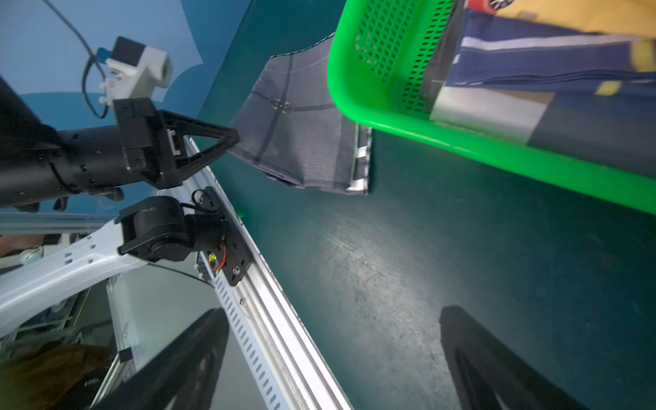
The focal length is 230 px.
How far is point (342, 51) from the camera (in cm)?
22.8
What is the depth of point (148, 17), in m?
0.45
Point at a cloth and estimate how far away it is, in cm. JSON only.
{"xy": [301, 142], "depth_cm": 36.3}
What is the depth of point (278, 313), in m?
0.36
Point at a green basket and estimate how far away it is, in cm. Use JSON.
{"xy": [388, 33], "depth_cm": 25.9}
